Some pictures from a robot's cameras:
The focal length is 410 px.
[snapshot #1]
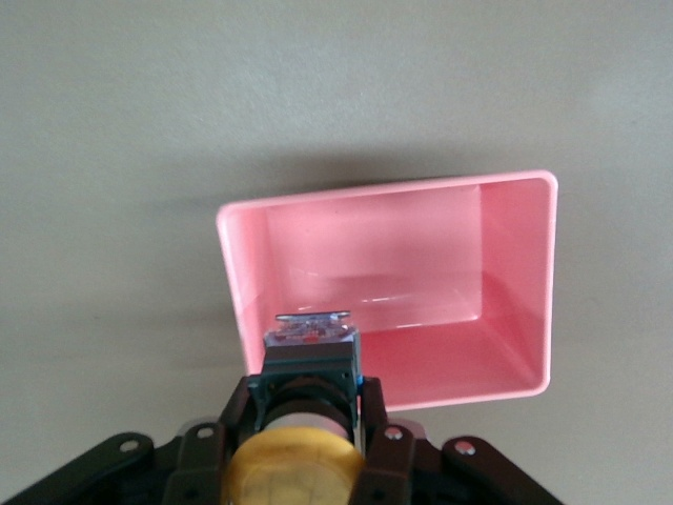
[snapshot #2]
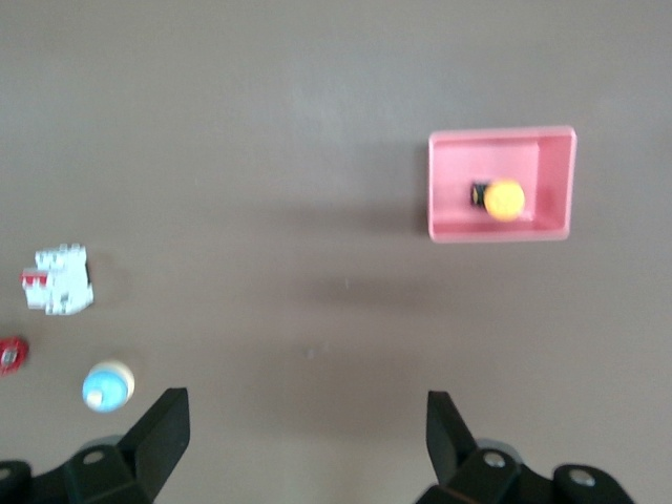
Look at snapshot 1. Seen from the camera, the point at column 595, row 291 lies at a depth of 261 mm.
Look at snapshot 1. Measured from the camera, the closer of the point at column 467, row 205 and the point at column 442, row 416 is the point at column 467, row 205.
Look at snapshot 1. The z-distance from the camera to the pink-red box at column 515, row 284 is 220 mm.
